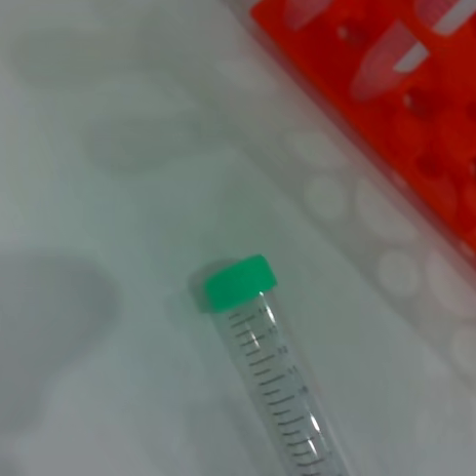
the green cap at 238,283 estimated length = 20 mm
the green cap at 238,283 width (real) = 11 mm
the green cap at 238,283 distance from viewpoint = 175 mm
